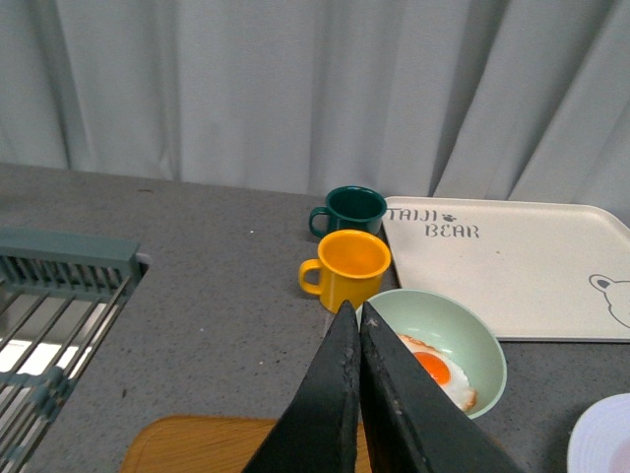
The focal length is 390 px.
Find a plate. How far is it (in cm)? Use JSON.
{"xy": [602, 438], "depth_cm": 31.0}
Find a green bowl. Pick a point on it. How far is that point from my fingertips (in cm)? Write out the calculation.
Where the fingertips would meet: pixel (348, 325), depth ≈ 10.2 cm
Green bowl: pixel (472, 331), depth ≈ 36.3 cm
Ahead = object depth − fingertip depth = 36.3 − 10.2 = 26.1 cm
Right of the fingertips ≈ 13.8 cm
Down from the fingertips ≈ 6.1 cm
Distance = √(ahead² + right² + down²) = √(26.1² + 13.8² + 6.1²) = 30.1 cm
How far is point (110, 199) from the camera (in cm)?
58.9
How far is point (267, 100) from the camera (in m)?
0.538
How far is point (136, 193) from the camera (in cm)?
60.6
